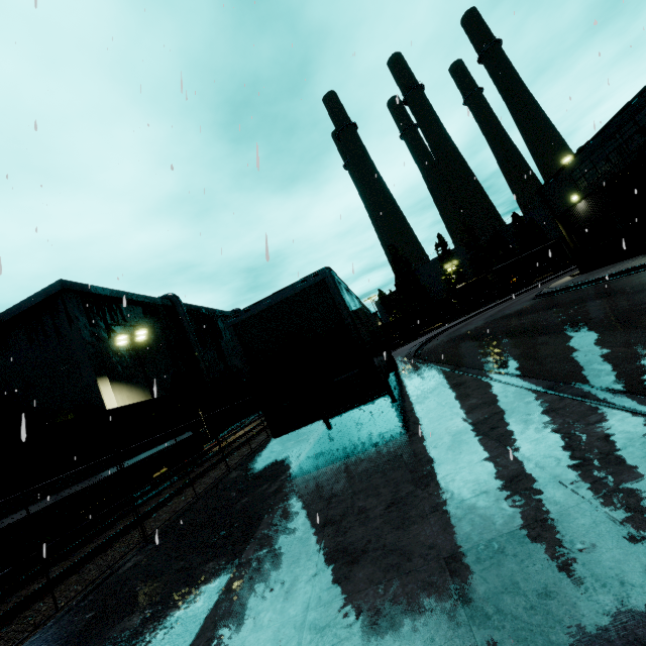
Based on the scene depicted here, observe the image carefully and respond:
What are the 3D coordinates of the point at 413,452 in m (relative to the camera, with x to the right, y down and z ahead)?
(1.46, 2.10, 5.22)

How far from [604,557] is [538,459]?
148 cm

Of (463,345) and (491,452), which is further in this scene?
(463,345)

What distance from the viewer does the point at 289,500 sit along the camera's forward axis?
5633 mm

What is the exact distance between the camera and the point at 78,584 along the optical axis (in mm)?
6344

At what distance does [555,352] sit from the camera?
8305 mm

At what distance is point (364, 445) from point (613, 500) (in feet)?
15.4

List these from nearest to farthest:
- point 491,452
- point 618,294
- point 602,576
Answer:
point 602,576 < point 491,452 < point 618,294

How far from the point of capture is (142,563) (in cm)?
627

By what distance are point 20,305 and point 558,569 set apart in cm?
3283

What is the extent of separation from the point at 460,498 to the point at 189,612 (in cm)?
403

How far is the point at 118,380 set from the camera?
2578 cm

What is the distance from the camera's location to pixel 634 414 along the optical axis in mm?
3490

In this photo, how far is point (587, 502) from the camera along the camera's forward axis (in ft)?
8.45

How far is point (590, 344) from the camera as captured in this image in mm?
7625

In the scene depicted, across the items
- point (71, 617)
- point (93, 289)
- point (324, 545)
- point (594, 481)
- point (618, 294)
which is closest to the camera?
point (594, 481)

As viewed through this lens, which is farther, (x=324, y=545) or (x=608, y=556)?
(x=324, y=545)

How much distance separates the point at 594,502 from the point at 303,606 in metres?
2.58

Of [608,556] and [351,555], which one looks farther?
[351,555]

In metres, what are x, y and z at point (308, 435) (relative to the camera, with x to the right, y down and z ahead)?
(-0.62, 4.73, 13.59)

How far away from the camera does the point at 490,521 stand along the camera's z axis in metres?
2.86

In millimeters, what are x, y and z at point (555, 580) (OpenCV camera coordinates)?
(1483, 1644, 2059)

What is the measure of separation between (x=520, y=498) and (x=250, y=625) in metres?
2.72
